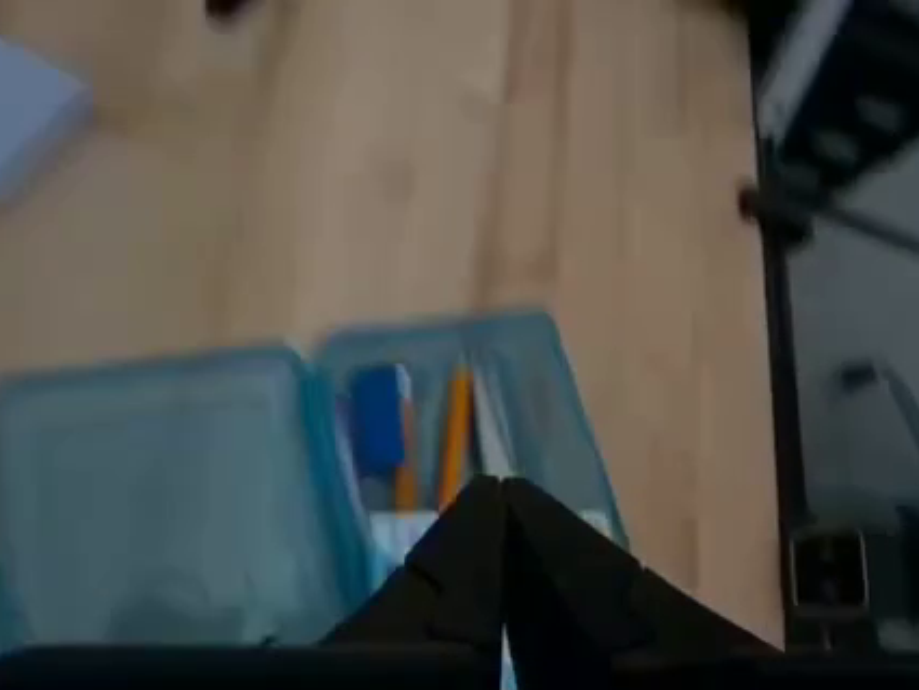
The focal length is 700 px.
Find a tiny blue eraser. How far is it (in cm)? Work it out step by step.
Location: (375, 392)
Endpoints: (374, 368), (380, 474)
Span in pixels = sqrt((380 - 374)**2 + (474 - 368)**2) = 106 px
Actual span ~ 5.1 cm
Depth = focal length * actual span / span in pixels = 700 * 5.1 / 106 = 33.7 cm
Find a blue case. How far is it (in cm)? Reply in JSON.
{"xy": [176, 528], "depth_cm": 29.2}
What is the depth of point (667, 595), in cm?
6.9
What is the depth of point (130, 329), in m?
0.311
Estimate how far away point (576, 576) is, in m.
0.073
